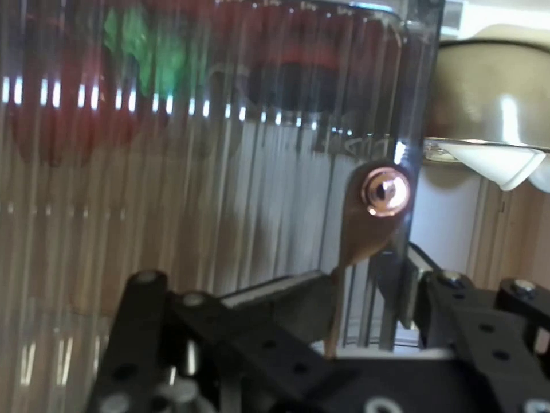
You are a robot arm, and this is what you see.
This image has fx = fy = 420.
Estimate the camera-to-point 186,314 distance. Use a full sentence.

In camera coordinates, point 186,314 has a depth of 107 mm.

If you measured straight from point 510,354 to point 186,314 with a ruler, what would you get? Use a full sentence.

Taking depth into account, point 510,354 and point 186,314 are 74 mm apart.

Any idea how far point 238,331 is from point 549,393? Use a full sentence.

Going straight from point 238,331 to point 549,393 covers 63 mm.

